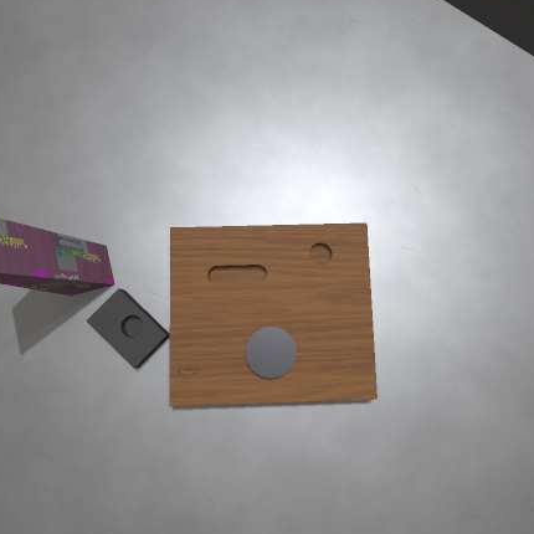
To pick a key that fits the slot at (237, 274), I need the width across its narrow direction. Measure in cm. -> About 1.8 cm
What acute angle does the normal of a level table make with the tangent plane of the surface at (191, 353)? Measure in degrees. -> About 90°
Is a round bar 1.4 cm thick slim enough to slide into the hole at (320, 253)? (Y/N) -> Y
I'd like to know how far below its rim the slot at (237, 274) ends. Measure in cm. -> About 0.9 cm
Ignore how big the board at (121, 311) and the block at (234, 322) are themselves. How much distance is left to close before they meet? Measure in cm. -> About 0.5 cm
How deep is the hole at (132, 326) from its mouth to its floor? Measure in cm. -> About 1.1 cm
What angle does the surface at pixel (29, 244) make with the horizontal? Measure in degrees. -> About 78°
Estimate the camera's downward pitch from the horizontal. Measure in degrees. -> About 80°
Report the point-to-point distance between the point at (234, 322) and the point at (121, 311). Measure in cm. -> About 10.9 cm
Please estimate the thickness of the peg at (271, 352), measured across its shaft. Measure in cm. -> About 4.6 cm
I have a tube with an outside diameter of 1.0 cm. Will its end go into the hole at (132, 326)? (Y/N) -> Y
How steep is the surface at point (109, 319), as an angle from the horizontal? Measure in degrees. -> About 0°
